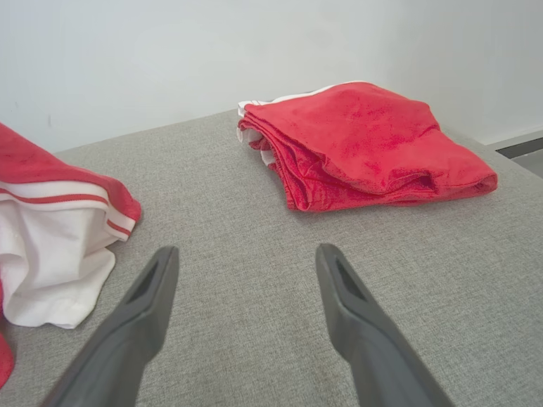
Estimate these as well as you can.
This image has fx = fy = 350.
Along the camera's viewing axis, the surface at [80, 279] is 0.21 metres out.
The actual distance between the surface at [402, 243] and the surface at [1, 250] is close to 0.24 metres.
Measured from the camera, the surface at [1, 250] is 0.18 metres away.
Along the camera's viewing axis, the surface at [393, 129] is 0.29 metres out.
